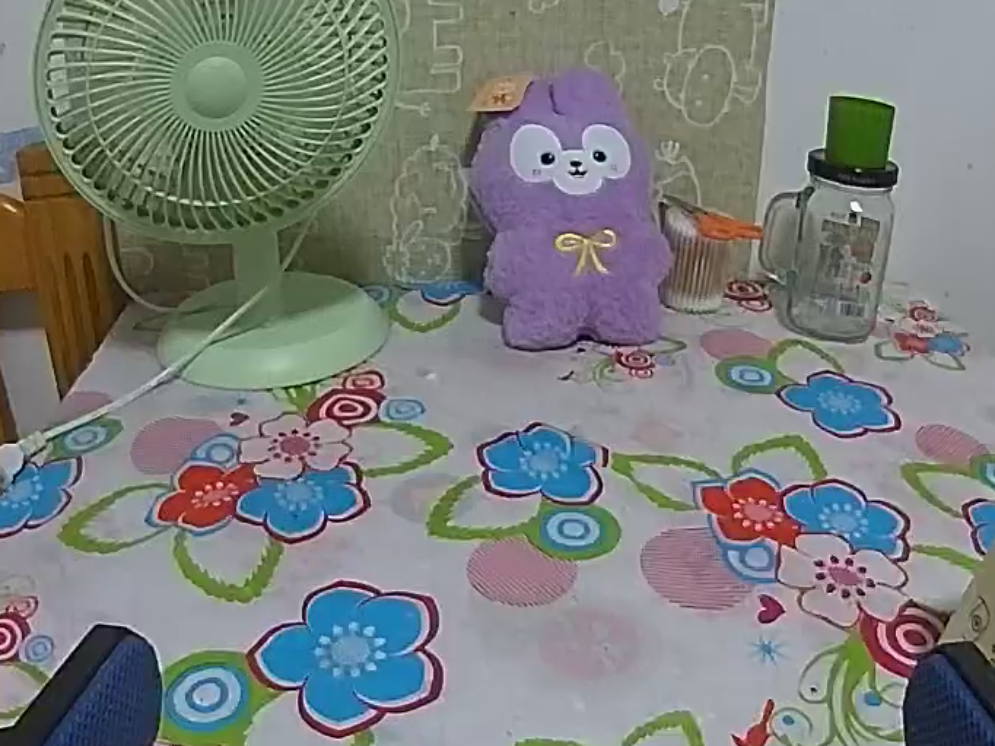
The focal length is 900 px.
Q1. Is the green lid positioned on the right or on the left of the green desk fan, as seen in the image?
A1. Right

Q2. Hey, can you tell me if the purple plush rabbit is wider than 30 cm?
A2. No

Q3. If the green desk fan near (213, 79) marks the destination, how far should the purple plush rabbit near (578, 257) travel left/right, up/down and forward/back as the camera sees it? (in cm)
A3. Left by 20.8 cm, then up by 7.7 cm, then back by 18.5 cm

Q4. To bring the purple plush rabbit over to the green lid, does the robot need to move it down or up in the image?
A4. Up

